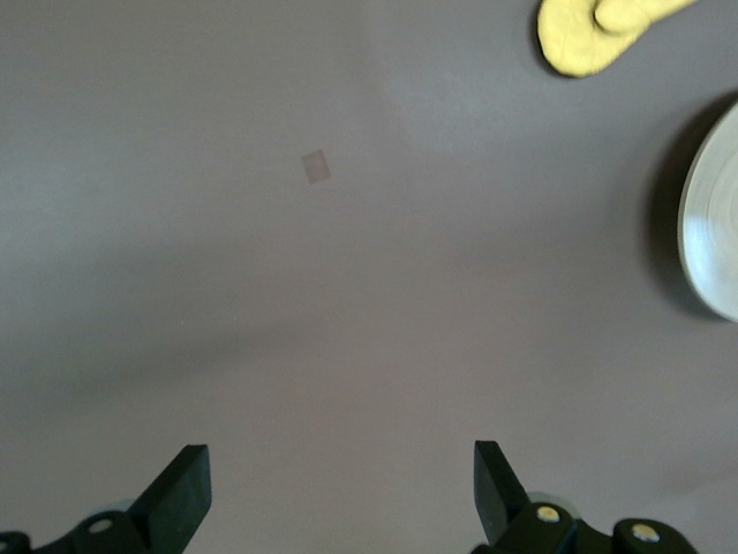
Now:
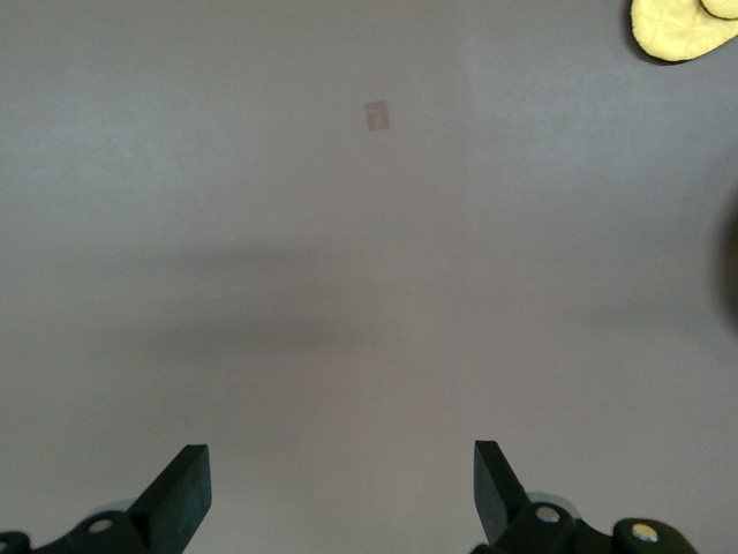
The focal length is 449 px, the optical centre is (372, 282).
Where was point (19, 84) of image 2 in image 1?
out of view
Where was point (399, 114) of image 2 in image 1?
[338, 162]
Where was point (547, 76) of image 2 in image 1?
[473, 103]
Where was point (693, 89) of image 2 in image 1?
[601, 97]
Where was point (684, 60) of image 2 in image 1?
[590, 74]
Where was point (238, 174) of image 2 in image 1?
[176, 254]
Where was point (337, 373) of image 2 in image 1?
[325, 429]
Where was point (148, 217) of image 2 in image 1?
[80, 320]
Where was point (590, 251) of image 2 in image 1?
[540, 258]
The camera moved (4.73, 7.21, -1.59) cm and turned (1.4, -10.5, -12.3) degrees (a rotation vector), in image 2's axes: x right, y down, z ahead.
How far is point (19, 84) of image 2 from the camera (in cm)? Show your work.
Same point in image 1: out of view, so can't triangulate
Depth by eye ~ 51.3 cm
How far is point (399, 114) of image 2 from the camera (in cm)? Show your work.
Same point in image 1: (338, 162)
Lens distortion: small
Without the rotation = (338, 162) rotated by (-1.4, 10.5, 12.3) degrees = (445, 177)
Shift in y = 177 - 114 = 63 px
Pixels from centre = 177 - 282 = -105 px
Depth = (focal length * move down - pixels from centre * move ahead) / shift = (449 * 7.21 - (-105) * (-1.59)) / 63 = (3237.29 - 166.95) / 63 = 3070.34 / 63 = 48.7 cm
